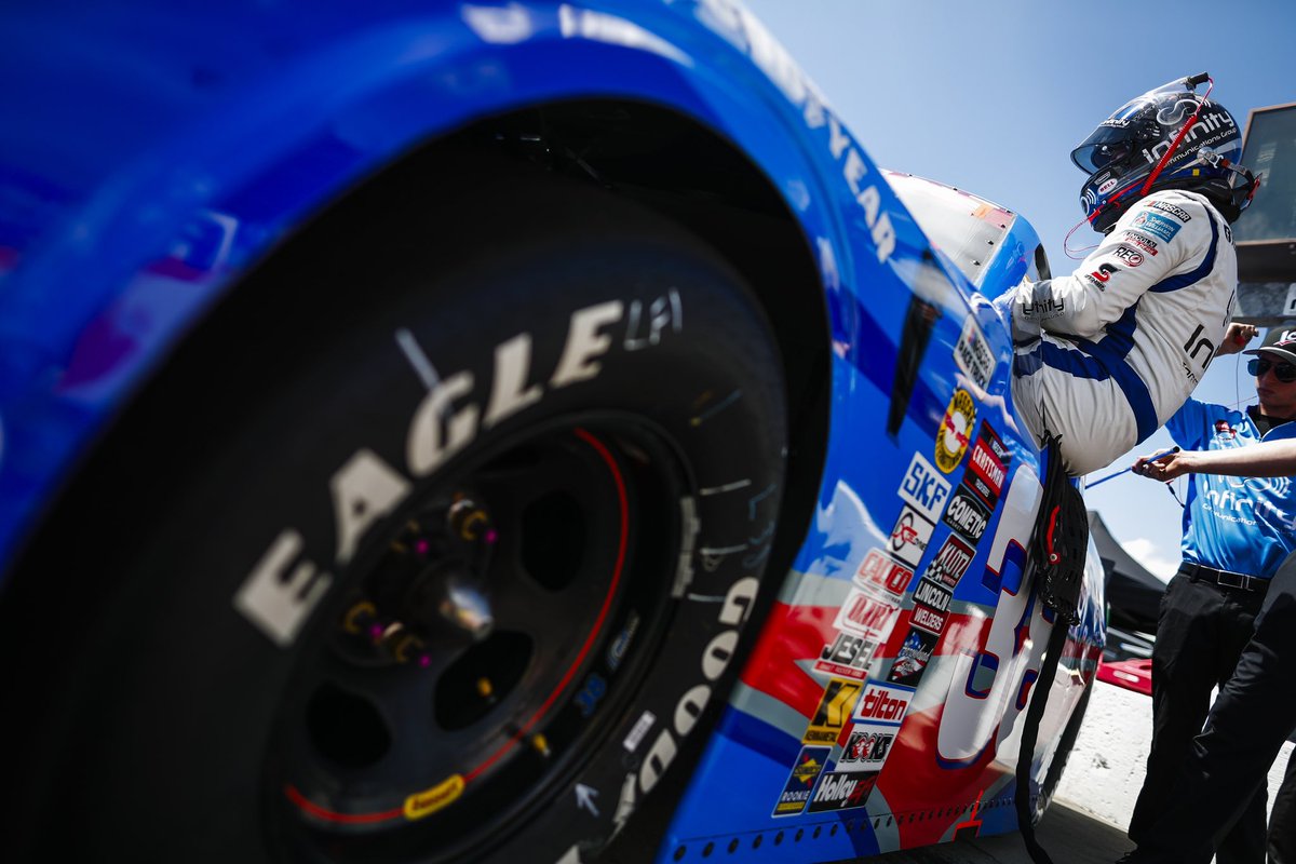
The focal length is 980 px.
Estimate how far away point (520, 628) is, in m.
1.219
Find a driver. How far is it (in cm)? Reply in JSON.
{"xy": [1135, 279], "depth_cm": 210.1}
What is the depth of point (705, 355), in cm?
111.9
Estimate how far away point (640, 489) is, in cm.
122.9
